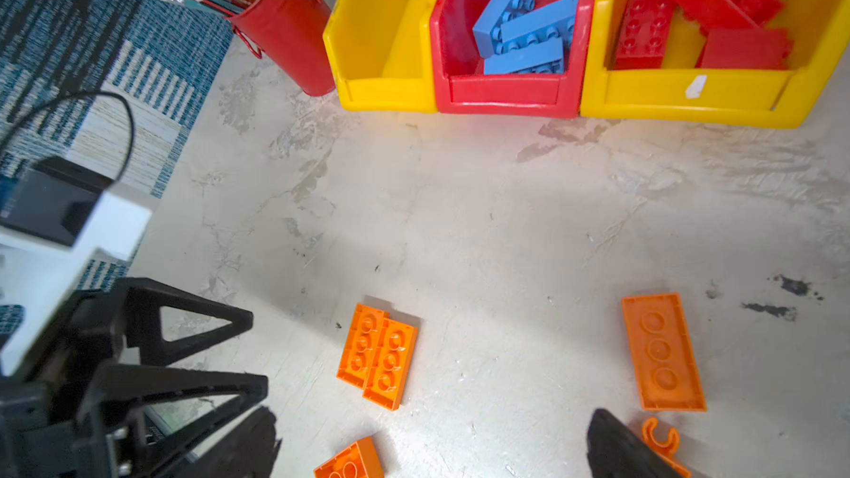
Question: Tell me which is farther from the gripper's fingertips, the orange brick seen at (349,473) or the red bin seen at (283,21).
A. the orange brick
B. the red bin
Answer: B

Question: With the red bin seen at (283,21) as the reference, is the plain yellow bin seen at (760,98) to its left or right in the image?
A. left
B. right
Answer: B

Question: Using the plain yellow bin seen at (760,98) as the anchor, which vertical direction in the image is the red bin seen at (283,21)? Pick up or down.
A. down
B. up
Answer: B

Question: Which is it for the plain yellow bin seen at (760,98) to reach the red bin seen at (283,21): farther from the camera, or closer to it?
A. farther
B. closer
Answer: A

